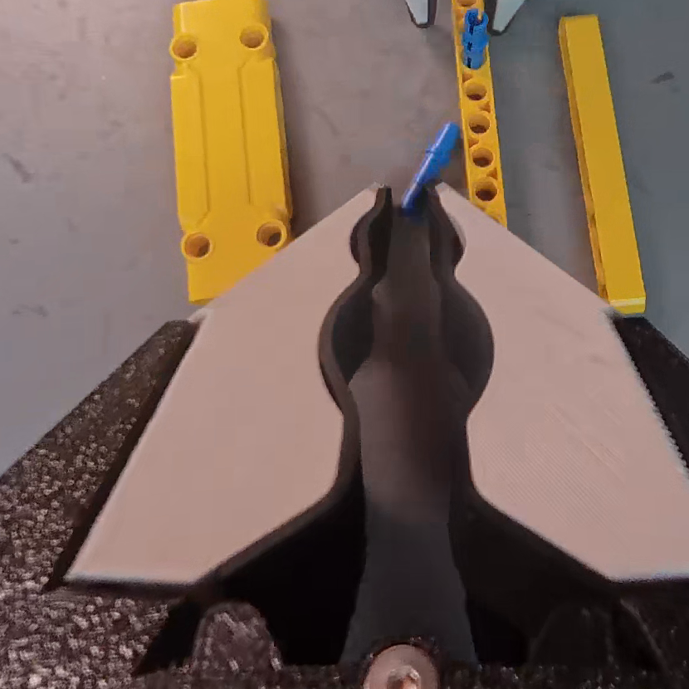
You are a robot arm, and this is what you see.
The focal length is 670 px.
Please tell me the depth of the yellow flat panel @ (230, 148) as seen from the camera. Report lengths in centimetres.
Estimated at 15.0 centimetres.
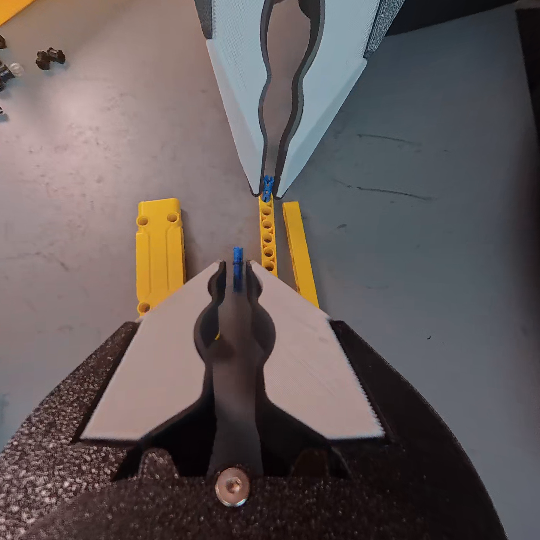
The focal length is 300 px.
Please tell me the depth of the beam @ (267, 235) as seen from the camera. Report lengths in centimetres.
Estimated at 16.4 centimetres.
